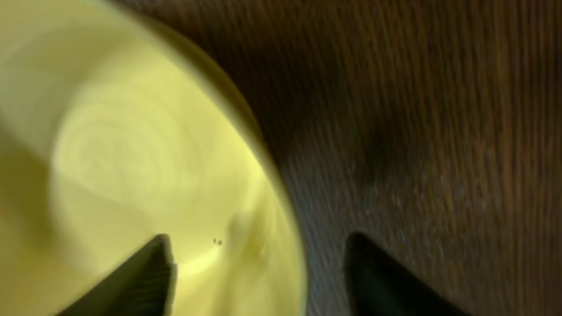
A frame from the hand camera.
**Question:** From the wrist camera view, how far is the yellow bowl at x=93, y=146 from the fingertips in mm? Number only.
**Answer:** 66

